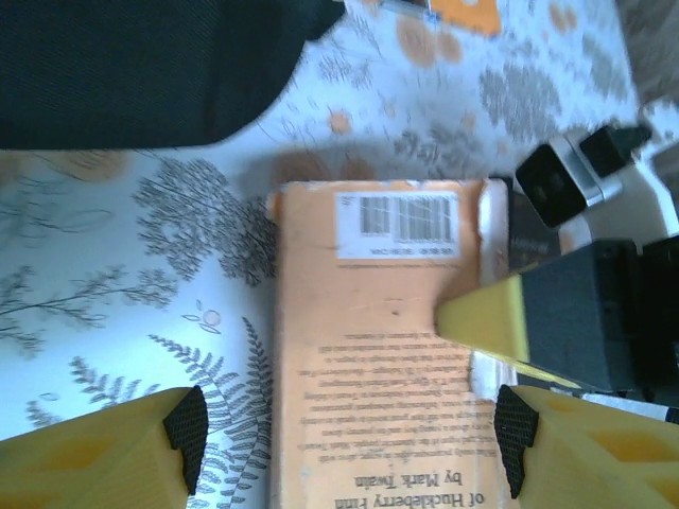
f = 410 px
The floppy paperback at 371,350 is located 8.9 cm from the end effector's fingertips.
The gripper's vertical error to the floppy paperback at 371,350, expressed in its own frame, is 4.5 cm down.
